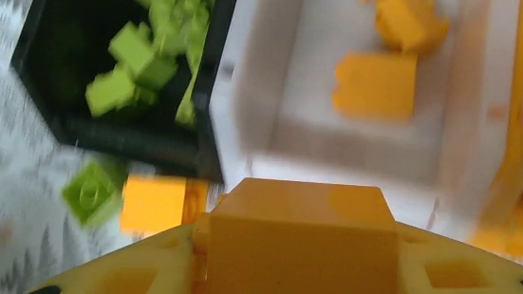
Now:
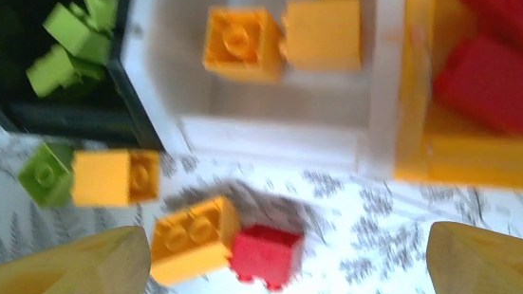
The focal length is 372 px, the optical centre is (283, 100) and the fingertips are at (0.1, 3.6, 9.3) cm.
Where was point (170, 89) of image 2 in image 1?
[245, 127]
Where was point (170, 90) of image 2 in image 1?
[246, 128]
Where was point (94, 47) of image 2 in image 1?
[154, 73]
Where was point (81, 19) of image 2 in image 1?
[145, 42]
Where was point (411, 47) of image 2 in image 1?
[519, 128]
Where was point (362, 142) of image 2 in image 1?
[439, 204]
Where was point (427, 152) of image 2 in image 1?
[510, 225]
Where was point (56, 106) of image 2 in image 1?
[115, 127]
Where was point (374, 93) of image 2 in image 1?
[469, 164]
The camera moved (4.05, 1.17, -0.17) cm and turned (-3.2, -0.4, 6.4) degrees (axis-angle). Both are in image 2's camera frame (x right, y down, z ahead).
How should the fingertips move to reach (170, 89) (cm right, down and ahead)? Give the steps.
Same point in image 1: (245, 127)
Lens distortion: small
Corrected for the turn = (245, 127) rotated by (3.2, 0.4, -6.4) degrees = (250, 110)
Parallax in x = 250 - 170 = 80 px
Pixels from centre = 250 - 283 = -33 px
Depth = (focal length · move right - pixels from centre · move ahead) / parallax = (372 · 4.05 - (-33) · (-0.17)) / 80 = (1506.6 - 5.61) / 80 = 1500.99 / 80 = 18.8 cm
Right of the camera = (x - centre x) · depth / focal length = (170 - 283) · 18.8 / 372 = -5.7 cm
Down from the camera = (y - centre y) · depth / focal length = (89 - 100) · 18.8 / 372 = -0.6 cm
Offset = (right, down, depth) - fingertips = (-5.7, -0.6, 18.8) - (0.1, 3.6, 9.3) = (-5.8, -4.2, 9.5) cm
Between the fingers? no
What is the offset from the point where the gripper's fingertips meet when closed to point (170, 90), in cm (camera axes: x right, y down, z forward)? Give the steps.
Same point in image 1: (246, 128)
Lens distortion: small
Corrected for the turn = (246, 128) rotated by (3.2, 0.4, -6.4) degrees = (251, 111)
Parallax in x = 251 - 170 = 81 px
Pixels from centre = 251 - 283 = -32 px
Depth = (focal length · move right - pixels from centre · move ahead) / parallax = (372 · 4.05 - (-32) · (-0.17)) / 81 = (1506.6 - 5.44) / 81 = 1501.16 / 81 = 18.5 cm
Right of the camera = (x - centre x) · depth / focal length = (170 - 283) · 18.5 / 372 = -5.6 cm
Down from the camera = (y - centre y) · depth / focal length = (90 - 100) · 18.5 / 372 = -0.5 cm
Offset = (right, down, depth) - fingertips = (-5.6, -0.5, 18.5) - (0.1, 3.6, 9.3) = (-5.7, -4.1, 9.2) cm
Between the fingers? no
